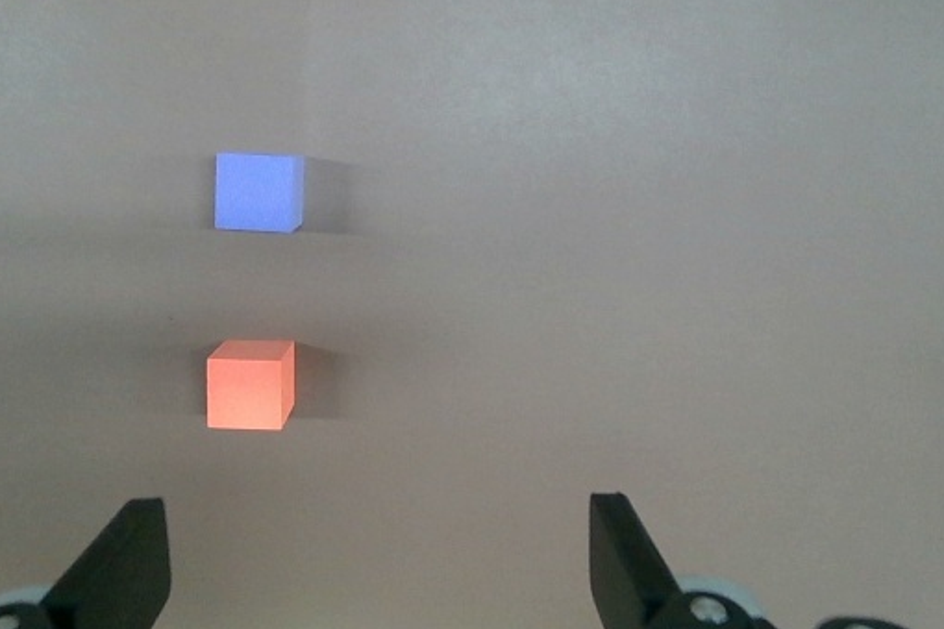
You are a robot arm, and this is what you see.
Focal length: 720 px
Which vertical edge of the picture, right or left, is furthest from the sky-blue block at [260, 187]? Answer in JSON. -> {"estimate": "right"}
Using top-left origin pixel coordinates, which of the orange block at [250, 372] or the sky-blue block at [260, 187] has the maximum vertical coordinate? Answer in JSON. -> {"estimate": "the orange block"}
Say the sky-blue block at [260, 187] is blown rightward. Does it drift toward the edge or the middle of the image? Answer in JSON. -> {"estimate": "the middle"}
